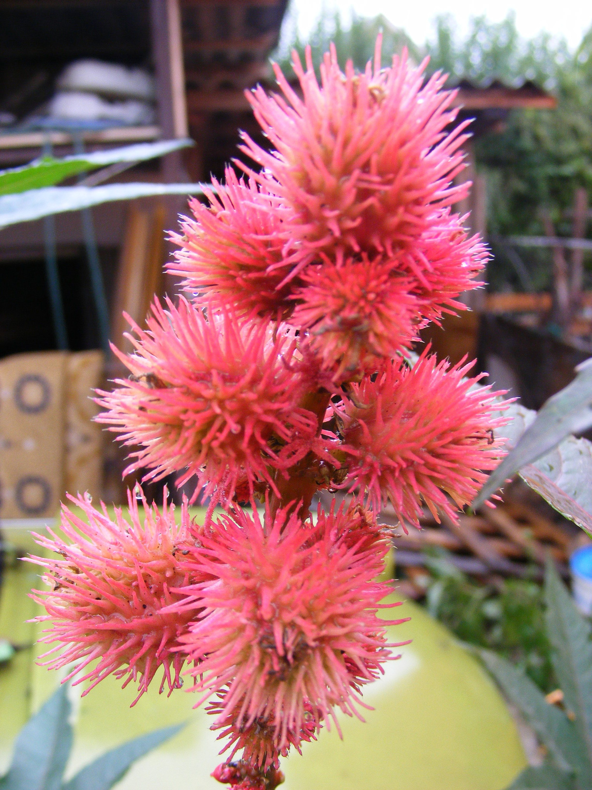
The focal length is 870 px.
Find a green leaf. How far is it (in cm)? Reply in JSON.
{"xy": [538, 713], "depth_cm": 21.0}
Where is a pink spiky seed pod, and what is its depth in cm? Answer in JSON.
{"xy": [288, 618], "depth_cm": 13.7}
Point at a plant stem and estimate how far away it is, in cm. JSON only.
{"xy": [305, 467], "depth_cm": 14.5}
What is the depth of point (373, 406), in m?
0.14
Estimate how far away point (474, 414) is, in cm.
14.4
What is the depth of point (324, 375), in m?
0.14
